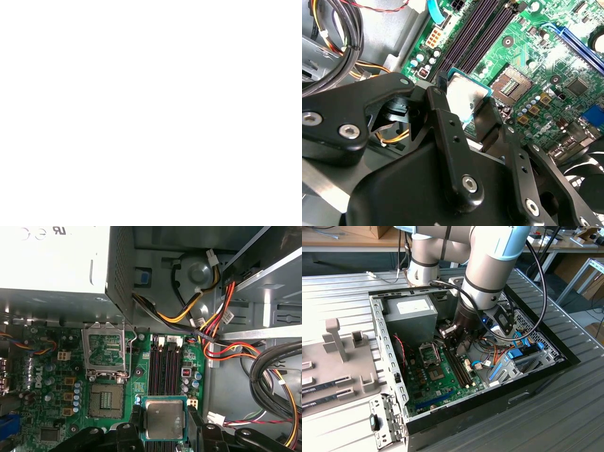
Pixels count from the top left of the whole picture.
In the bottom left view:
Given 20 inches, is point (x=183, y=261) nearer the camera than that? Reply YES or NO.
YES.

In this photo, does the open cpu socket at (x=106, y=400) lie less than 6.5 inches from the point the shot was taken from? Reply YES or NO.
NO.

Checking: how far is point (x=104, y=359) from my camera right now? Round it.
9 inches.

How far away from the viewer does point (x=288, y=340) sit? Round it.
7 inches.

What depth does the camera see point (x=231, y=259) at? Round it.
8 inches.

What distance separates point (x=85, y=408) from the camera? Round it.
9 inches.

How far does the camera sit from point (x=86, y=345)? Round it.
8 inches.

